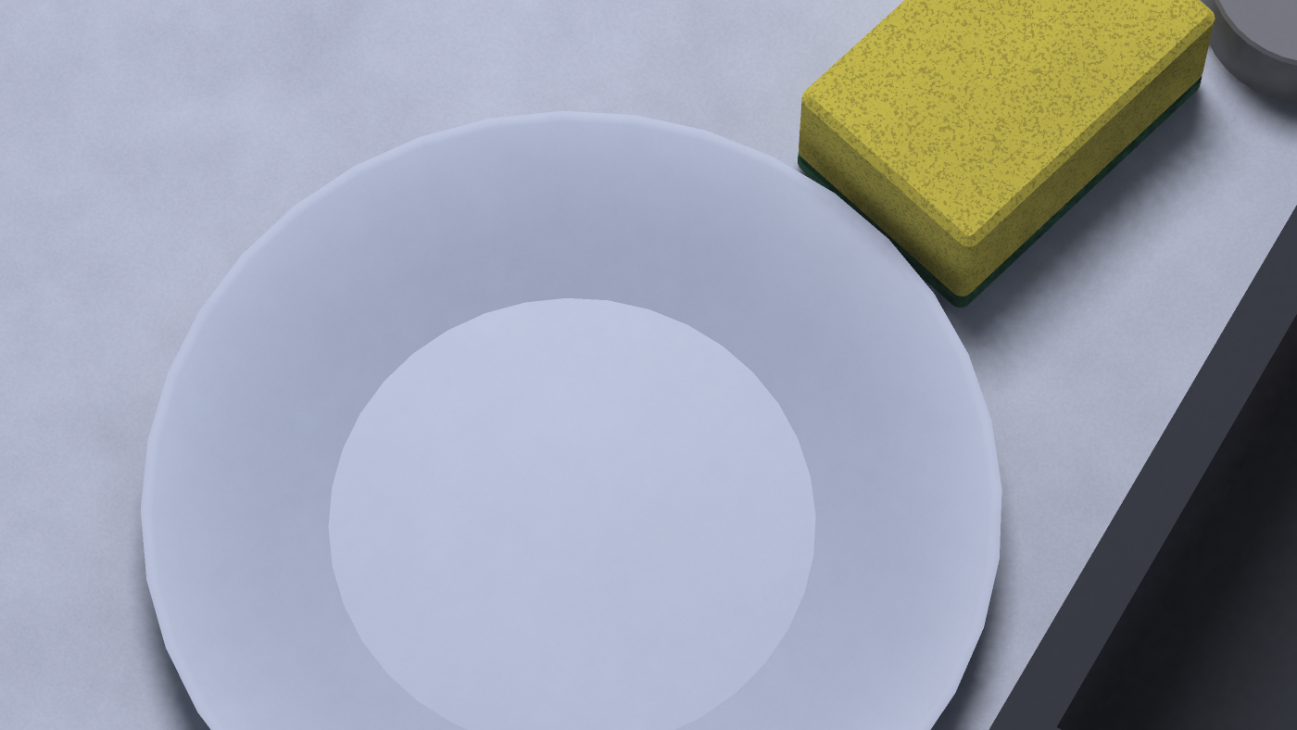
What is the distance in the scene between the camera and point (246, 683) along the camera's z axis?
132.8 centimetres

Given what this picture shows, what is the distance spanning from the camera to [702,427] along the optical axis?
136.6cm

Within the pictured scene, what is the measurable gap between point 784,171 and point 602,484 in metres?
0.092

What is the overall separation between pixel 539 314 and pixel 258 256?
72 mm

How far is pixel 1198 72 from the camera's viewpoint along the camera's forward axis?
1.395m

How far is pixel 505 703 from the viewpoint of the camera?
4.388 feet

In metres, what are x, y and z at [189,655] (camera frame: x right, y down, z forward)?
(-0.110, 0.070, 1.327)

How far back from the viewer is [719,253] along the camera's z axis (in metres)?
1.377

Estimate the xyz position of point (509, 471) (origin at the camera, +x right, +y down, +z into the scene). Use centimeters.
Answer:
(-3.4, 2.6, 136.1)

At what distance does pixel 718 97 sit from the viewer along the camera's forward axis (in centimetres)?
140.6

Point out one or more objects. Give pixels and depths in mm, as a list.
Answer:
- sponge [993, 119]: 1360 mm

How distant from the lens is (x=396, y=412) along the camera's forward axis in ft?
4.486

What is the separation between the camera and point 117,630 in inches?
53.10

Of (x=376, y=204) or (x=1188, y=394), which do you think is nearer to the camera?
(x=1188, y=394)

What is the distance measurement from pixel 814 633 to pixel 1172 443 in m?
0.109

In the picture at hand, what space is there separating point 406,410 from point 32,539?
0.319ft
